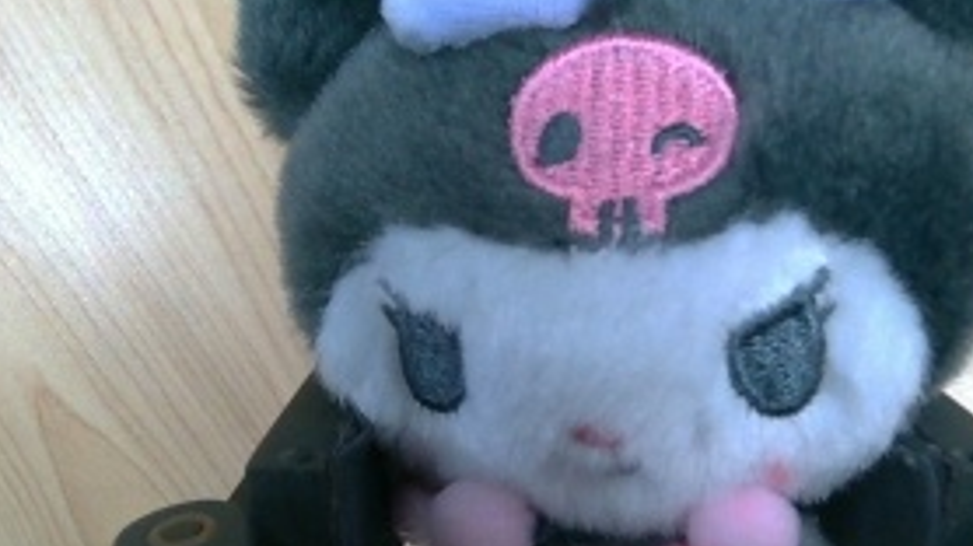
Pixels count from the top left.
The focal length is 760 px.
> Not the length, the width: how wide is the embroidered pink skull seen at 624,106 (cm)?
It measures about 1.5 cm.
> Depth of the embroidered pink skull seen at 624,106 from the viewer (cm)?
6.1 cm, roughly.
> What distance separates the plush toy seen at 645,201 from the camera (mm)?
63 mm.
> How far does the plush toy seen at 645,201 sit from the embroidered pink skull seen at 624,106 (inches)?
That's roughly 0.3 in.
